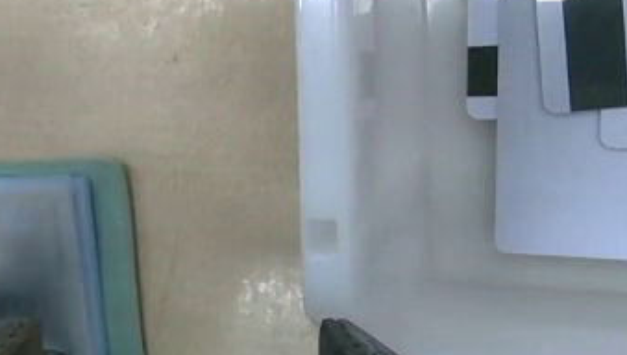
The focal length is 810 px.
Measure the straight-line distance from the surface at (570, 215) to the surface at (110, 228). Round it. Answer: About 0.14 meters.
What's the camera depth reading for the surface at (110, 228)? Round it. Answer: About 0.27 meters.
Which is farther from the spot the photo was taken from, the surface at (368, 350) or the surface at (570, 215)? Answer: The surface at (570, 215).
